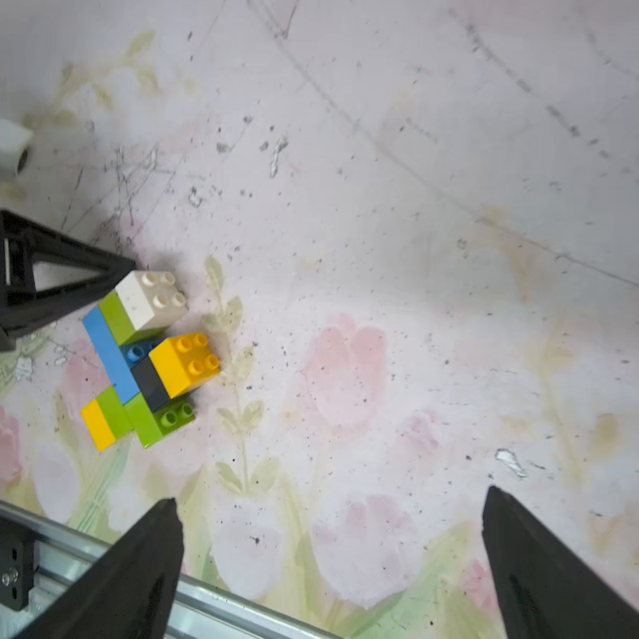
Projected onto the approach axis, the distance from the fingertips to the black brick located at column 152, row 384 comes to 12.9 cm.
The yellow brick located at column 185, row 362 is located 16.6 cm from the end effector's fingertips.
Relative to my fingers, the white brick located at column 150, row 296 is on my left.
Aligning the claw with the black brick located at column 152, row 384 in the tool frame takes 11.9 cm left and 5.6 cm down.
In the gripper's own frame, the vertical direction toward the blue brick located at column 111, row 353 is down.
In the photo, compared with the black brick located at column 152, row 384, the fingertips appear lower.
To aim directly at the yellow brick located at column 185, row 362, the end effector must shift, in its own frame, down.
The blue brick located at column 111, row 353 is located 21.4 cm from the end effector's fingertips.
